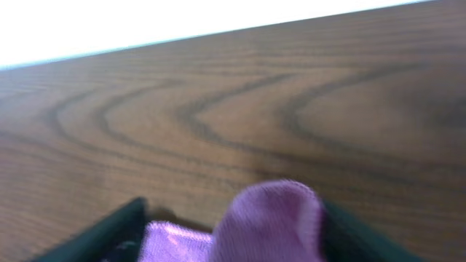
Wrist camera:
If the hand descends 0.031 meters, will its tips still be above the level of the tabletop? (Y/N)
Y

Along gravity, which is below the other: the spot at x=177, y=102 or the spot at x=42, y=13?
It's the spot at x=177, y=102.

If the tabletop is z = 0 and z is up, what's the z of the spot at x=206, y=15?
Its height is 0.016 meters.

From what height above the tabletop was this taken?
It's 0.161 meters up.

